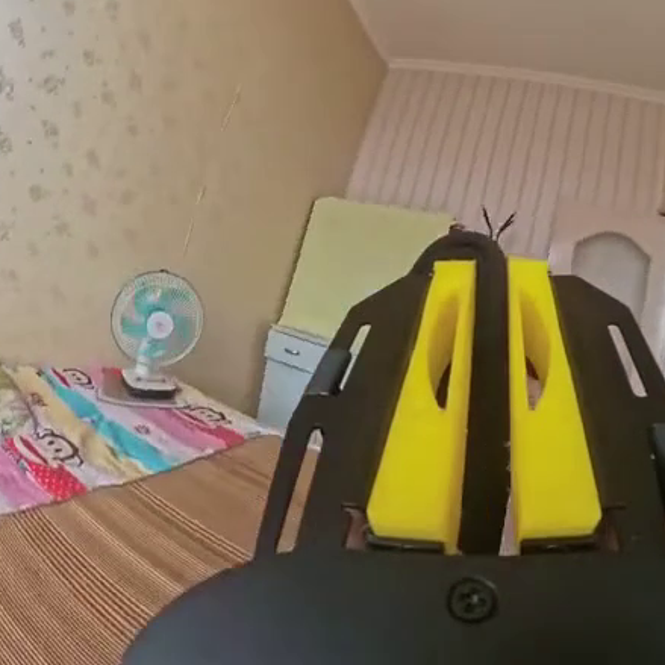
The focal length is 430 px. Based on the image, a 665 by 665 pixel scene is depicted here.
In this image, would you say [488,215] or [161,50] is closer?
[161,50]

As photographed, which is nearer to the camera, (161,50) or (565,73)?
(161,50)

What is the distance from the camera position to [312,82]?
2648 mm

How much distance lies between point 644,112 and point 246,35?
2.984 m

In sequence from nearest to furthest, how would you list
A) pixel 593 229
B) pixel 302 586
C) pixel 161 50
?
pixel 302 586
pixel 161 50
pixel 593 229

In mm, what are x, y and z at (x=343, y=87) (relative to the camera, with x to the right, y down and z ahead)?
(-23, -1828, 2940)

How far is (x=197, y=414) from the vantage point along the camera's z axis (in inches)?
69.73

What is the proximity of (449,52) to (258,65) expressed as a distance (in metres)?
1.746

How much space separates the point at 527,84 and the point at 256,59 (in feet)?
7.180

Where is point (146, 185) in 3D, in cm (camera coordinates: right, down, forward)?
(-91.0, -63.1, 190.6)

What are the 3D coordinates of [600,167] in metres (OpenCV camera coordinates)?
(1.949, -1.231, 2.557)

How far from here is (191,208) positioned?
2188 millimetres

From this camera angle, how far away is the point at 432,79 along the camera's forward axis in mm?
3161

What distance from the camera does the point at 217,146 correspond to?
86.40 inches

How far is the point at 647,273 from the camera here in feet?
7.855

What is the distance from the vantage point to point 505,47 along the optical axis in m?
2.620

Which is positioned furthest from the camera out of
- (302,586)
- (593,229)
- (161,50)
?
(593,229)

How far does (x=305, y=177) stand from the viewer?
2.934 metres

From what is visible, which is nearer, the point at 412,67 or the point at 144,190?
the point at 144,190

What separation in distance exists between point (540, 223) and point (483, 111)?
42.41 inches

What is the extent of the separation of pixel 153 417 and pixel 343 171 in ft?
7.944

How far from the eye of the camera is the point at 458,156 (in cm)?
302.4

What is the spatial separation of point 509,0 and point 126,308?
2.887 metres
